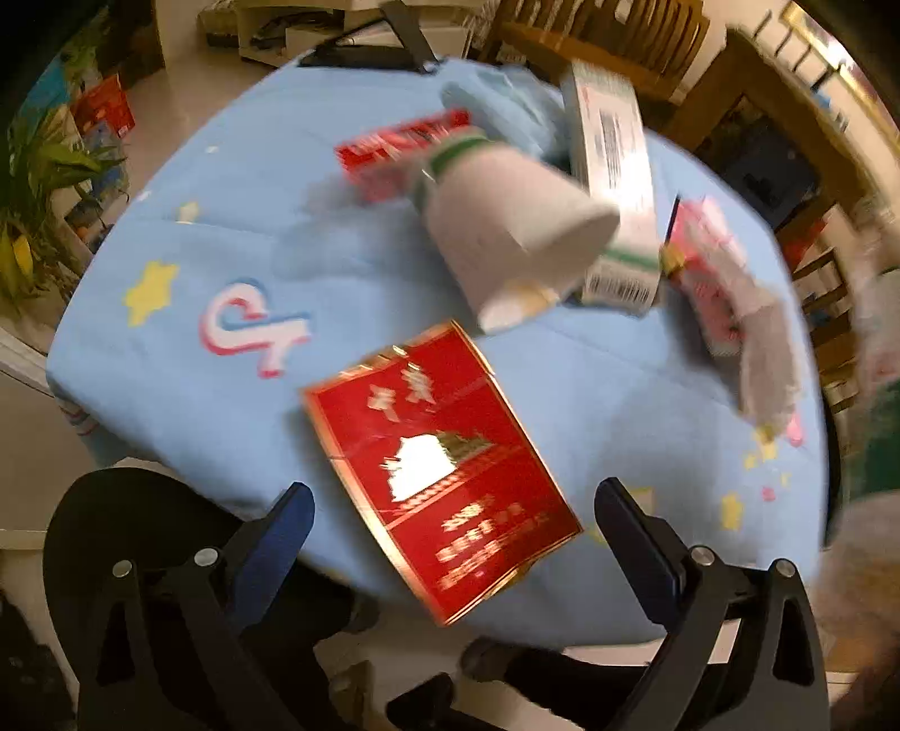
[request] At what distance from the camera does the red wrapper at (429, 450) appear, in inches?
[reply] 4.4 inches
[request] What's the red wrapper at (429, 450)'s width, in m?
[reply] 0.062 metres
